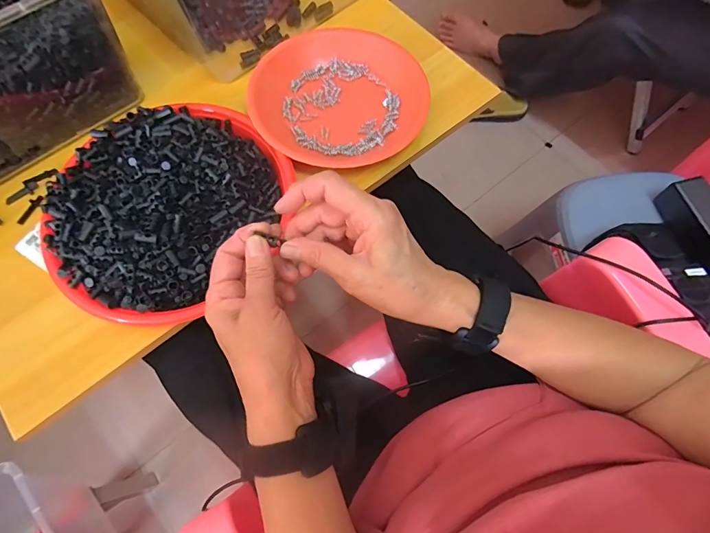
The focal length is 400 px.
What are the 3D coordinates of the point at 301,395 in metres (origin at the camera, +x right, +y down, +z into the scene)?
(-0.037, 0.090, 0.279)

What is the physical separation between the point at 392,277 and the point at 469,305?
62 millimetres

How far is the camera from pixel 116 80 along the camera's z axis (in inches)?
16.98

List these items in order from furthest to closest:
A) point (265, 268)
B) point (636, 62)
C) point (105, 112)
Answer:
point (636, 62), point (105, 112), point (265, 268)

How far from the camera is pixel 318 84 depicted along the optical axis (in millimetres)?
471

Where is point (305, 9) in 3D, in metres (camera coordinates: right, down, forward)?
(-0.064, -0.329, 0.514)

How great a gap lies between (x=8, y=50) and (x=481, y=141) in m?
0.962

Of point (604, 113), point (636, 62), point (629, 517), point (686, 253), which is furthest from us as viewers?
point (604, 113)

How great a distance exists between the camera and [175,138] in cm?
40.9

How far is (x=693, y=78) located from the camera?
743 mm

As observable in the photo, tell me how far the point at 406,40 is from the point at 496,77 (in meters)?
0.748

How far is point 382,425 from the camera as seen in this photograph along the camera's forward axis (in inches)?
18.30

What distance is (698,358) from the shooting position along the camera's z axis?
0.299m

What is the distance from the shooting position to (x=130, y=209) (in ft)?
1.220

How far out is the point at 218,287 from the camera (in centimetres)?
28.9

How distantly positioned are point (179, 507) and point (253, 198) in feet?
2.368

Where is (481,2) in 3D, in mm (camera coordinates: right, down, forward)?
(414, -863, 1311)

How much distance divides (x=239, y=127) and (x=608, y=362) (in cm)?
40.6

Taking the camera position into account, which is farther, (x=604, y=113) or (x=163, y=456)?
(x=604, y=113)

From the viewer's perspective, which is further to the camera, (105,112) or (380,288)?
(105,112)

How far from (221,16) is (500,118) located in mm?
806

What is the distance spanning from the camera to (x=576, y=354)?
11.91 inches
